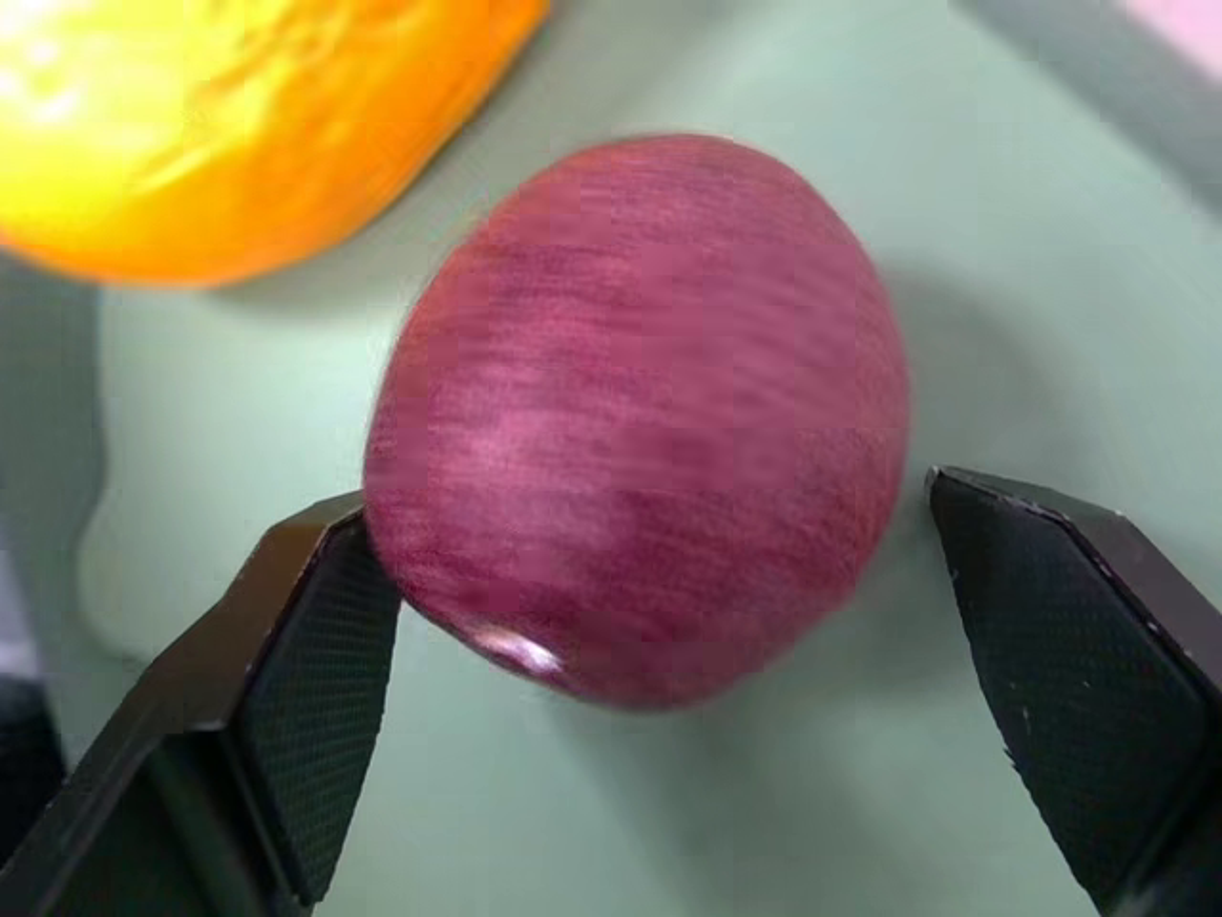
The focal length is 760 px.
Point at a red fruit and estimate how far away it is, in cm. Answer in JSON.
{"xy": [640, 409], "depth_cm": 6.3}
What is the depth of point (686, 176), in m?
0.071
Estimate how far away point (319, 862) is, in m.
0.068
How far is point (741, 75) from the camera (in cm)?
12.3
